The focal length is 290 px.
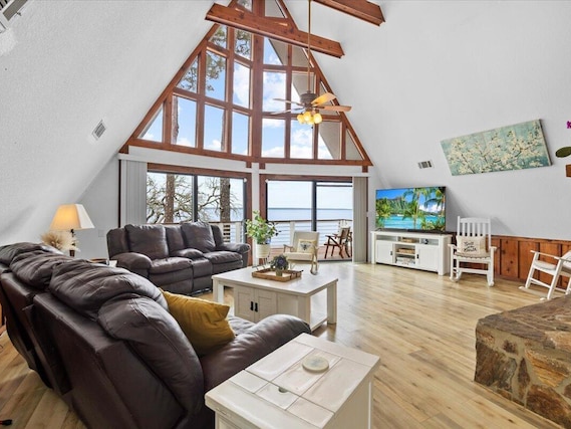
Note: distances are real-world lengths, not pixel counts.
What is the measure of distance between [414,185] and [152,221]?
5312mm

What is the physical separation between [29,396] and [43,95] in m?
1.91

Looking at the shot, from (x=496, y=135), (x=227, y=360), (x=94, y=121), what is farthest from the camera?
(x=496, y=135)

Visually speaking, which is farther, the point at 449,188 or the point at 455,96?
the point at 449,188

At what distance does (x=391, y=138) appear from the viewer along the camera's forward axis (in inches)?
230

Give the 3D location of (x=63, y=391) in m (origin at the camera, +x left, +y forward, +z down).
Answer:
(1.15, 1.56, 0.92)

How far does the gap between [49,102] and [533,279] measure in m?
5.83

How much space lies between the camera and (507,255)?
16.5 ft

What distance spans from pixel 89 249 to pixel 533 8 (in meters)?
6.56

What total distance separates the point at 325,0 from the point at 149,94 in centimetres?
290

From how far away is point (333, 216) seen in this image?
743 cm

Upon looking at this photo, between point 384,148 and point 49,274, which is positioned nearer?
point 49,274

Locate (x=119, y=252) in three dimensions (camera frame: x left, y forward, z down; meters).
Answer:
(2.26, 4.08, 0.52)

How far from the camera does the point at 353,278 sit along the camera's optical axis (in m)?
5.12

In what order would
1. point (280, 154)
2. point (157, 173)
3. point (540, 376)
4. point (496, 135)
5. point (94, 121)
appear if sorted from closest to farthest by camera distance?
point (540, 376) < point (94, 121) < point (496, 135) < point (157, 173) < point (280, 154)

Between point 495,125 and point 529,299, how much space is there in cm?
244

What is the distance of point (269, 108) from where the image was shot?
259 inches

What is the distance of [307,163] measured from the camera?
21.8ft

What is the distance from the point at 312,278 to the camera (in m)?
3.17

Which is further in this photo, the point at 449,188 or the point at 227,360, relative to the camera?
the point at 449,188

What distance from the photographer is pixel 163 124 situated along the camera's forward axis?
5413 mm

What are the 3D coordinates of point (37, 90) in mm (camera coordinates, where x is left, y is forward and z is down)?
(1458, 1766, -727)

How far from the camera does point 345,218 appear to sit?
7.52 m
